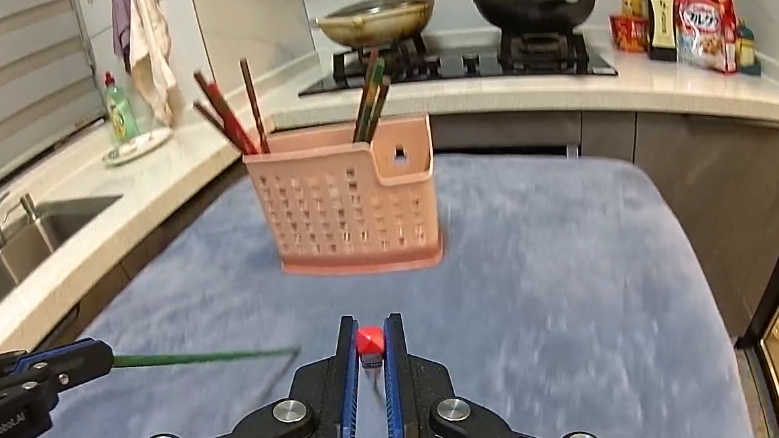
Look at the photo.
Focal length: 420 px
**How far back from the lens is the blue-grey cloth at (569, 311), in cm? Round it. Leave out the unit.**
34

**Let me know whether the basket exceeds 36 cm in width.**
No

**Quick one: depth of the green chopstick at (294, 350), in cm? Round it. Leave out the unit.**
37

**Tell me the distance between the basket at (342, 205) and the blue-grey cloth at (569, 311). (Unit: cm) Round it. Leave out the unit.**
24

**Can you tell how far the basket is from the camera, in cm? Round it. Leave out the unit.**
41

